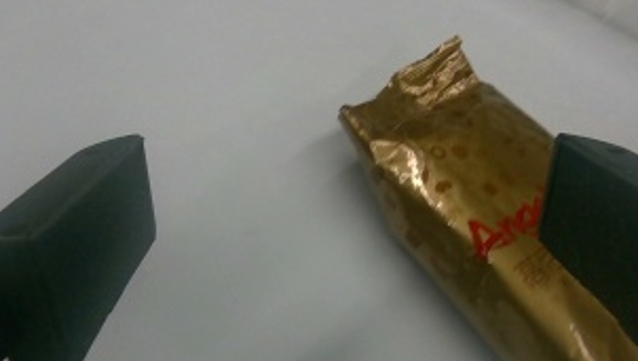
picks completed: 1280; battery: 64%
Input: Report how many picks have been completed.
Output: 1280 picks have been completed.
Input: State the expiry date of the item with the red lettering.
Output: I can't tell its expiry date, as no date can be read in this photo.
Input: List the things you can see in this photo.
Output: A shiny gold packet with red lettering, two dark gripper fingers and a pale, smooth surface.
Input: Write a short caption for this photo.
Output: Shiny gold packet between gripper fingers
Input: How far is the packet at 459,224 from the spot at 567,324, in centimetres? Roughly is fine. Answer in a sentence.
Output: Between the packet at 459,224 and the spot at 567,324, the distance is 4 cm.
